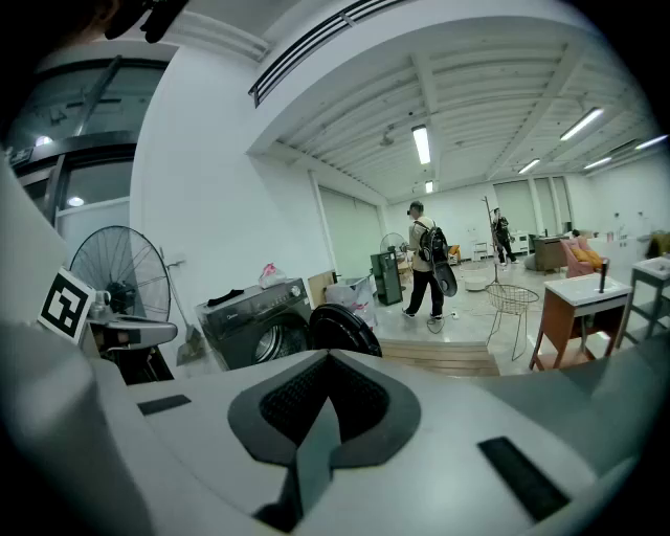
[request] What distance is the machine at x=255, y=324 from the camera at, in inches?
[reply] It's roughly 27.4 inches from the lens.
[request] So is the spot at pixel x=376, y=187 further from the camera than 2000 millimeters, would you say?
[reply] yes
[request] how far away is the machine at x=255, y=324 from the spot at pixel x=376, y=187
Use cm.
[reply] About 486.7 centimeters, straight-line.
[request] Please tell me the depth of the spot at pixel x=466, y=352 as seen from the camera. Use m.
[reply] It's 1.092 meters away.
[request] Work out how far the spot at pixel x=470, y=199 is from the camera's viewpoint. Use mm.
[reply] It's 3734 millimeters away.
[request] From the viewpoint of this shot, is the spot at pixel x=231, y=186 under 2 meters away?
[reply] yes
